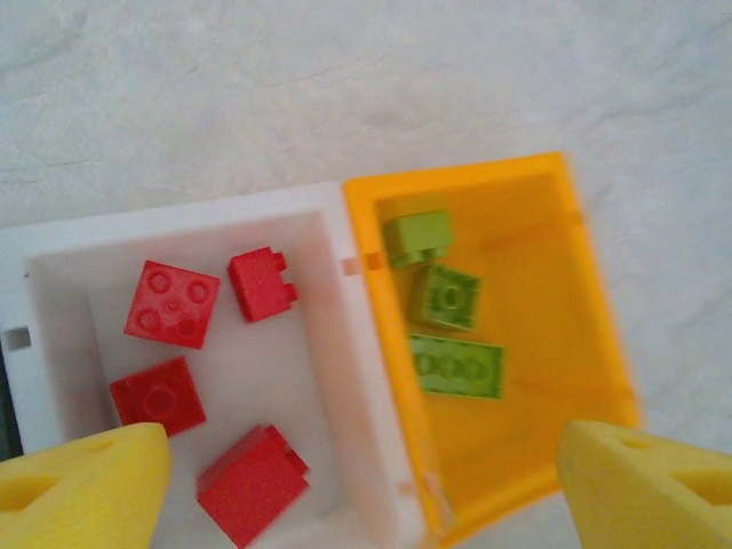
Query: Approach-axis distance from fingertips to the orange bin at (596, 331), please.
Result: 113 millimetres
Query: does the tool need to go right to center on the white bin at (331, 378)
True or false?
Result: false
Query: Q: lateral offset of the orange bin at (596, 331) from the end effector's fingertips.
Result: right 113 millimetres
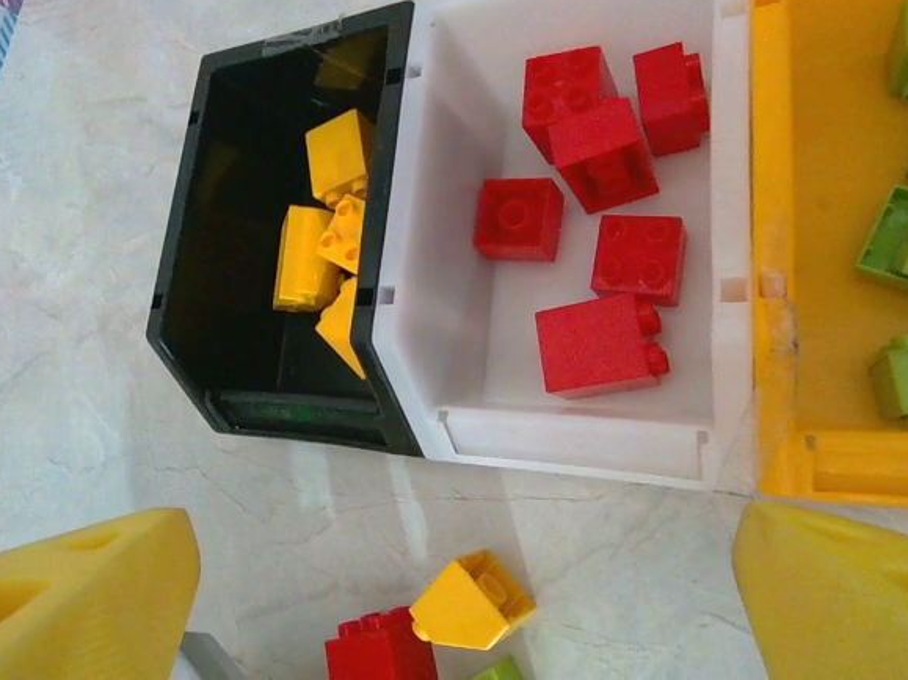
Query: Approach-axis distance from fingertips to the white bin at (579, 453), please.
Result: 105 millimetres
Query: does the tool need to go right to center on the white bin at (579, 453)
True or false?
Result: true
